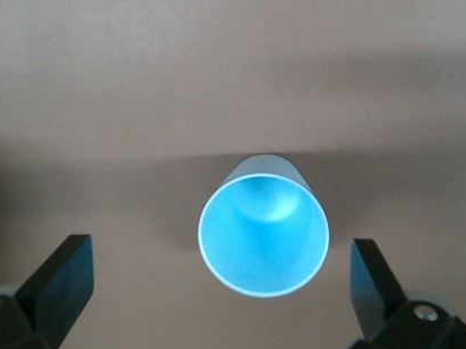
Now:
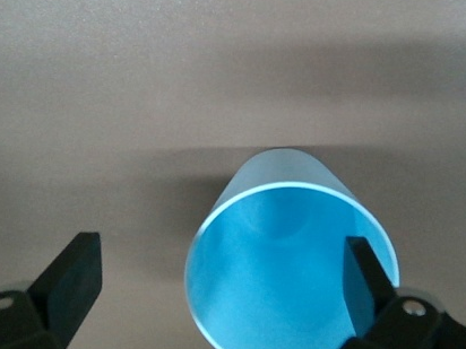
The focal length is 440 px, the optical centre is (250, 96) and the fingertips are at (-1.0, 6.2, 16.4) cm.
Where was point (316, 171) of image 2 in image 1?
[284, 168]
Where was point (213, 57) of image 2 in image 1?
[215, 91]
